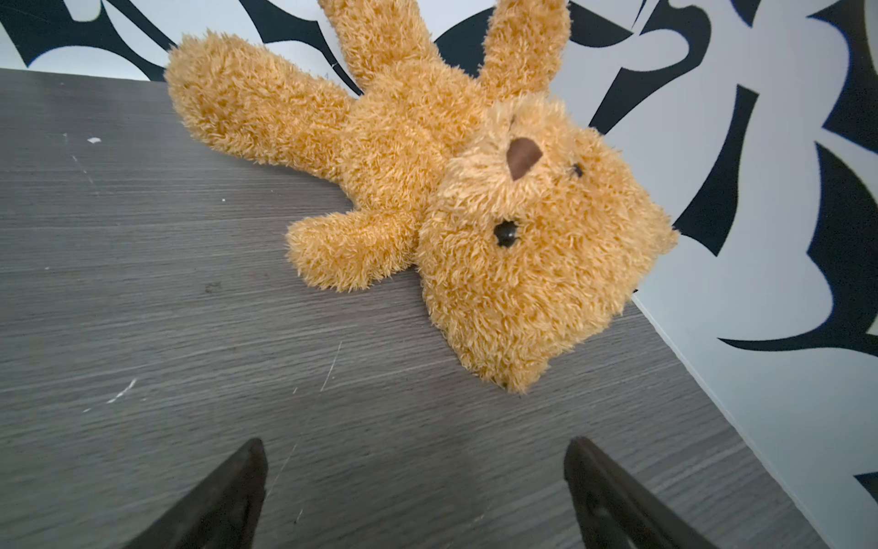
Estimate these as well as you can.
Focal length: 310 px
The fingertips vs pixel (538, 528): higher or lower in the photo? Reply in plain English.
The fingertips are higher in the photo.
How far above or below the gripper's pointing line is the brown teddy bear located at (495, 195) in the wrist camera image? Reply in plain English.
That's 57mm up, gripper frame.
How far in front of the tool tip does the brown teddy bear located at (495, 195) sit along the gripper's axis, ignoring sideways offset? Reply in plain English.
About 75mm, forward only.
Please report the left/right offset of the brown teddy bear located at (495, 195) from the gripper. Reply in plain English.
That's 36mm to the right.
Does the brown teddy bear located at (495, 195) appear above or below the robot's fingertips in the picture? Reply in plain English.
In the picture, the brown teddy bear located at (495, 195) is above the robot's fingertips.
